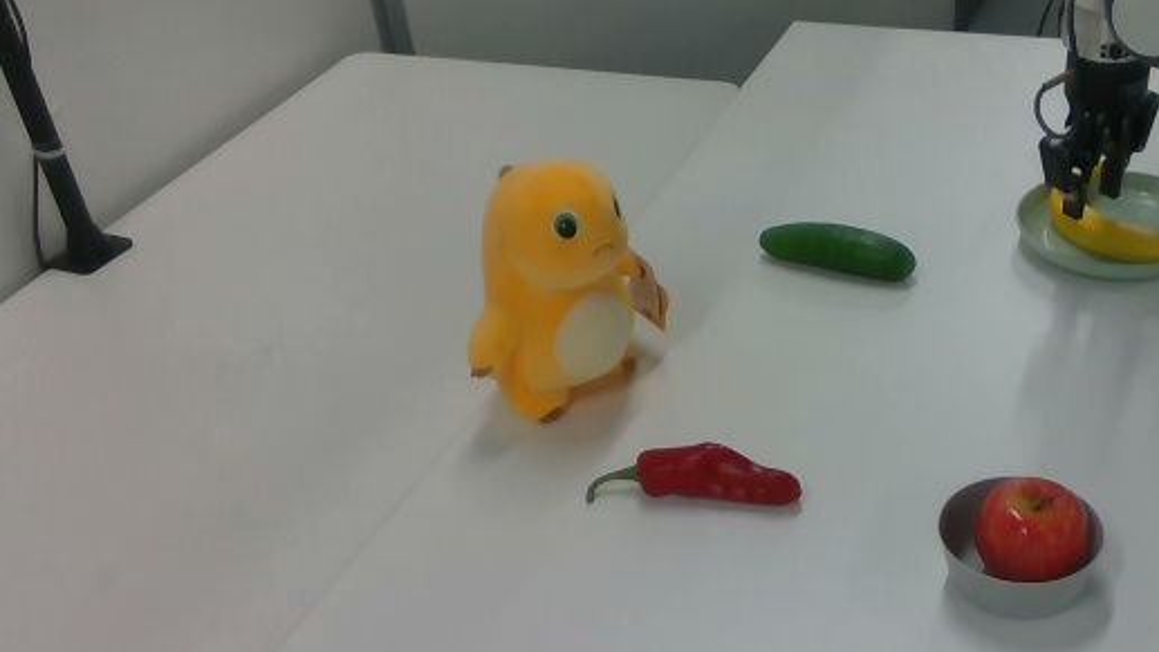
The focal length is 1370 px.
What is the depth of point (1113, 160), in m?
1.341
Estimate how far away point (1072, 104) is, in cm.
126.1
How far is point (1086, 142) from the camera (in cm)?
127.8
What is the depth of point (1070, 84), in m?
1.253
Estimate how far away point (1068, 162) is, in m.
1.273
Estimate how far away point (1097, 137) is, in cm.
127.8
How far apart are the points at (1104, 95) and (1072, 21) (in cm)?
7.5
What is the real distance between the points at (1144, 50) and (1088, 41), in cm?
13.6
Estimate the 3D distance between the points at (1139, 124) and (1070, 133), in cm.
10.1
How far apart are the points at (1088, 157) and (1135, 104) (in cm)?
6.9
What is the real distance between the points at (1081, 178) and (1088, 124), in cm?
5.9
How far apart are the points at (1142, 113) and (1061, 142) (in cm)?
11.4
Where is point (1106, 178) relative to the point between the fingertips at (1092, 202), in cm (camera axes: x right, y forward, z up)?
1.4, 0.1, 2.5
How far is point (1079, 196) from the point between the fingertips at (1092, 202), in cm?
4.0
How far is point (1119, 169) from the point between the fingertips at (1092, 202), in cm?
4.2
